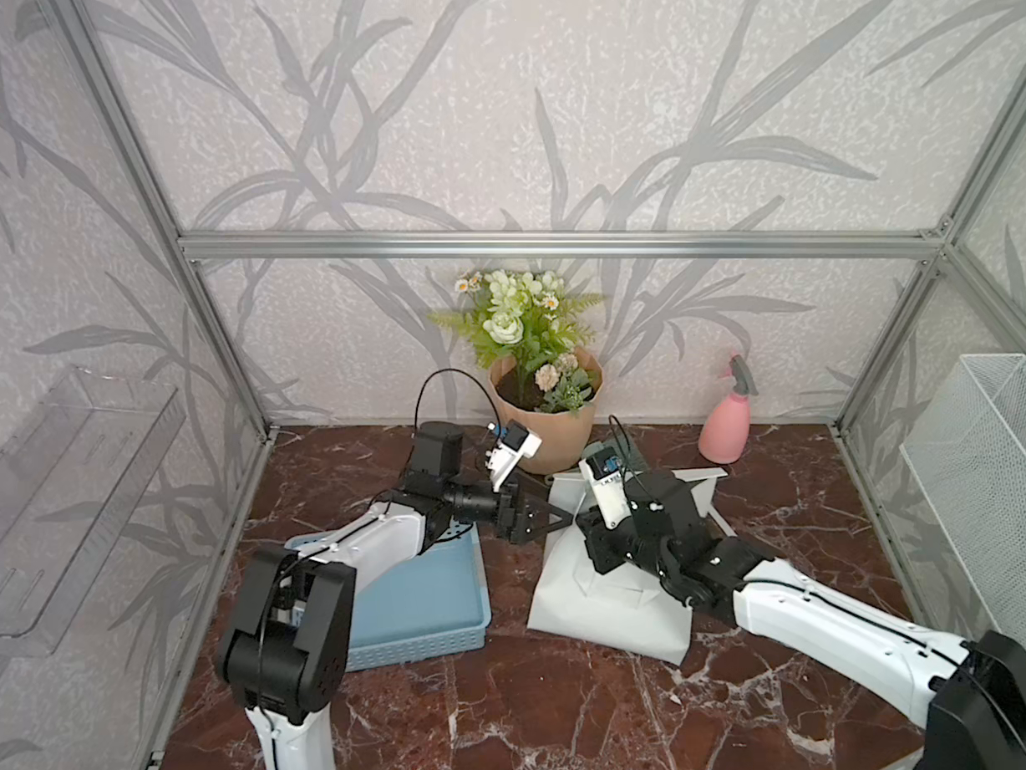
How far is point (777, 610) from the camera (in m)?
0.549
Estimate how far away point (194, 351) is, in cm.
104.5
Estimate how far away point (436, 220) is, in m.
0.955
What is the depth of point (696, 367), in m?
1.185
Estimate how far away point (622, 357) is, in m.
1.166
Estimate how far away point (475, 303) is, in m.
0.956
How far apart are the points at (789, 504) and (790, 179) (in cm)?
53.7
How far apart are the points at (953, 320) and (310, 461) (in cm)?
113.5
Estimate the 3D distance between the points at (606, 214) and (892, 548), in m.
0.770
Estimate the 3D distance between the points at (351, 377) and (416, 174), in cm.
42.3
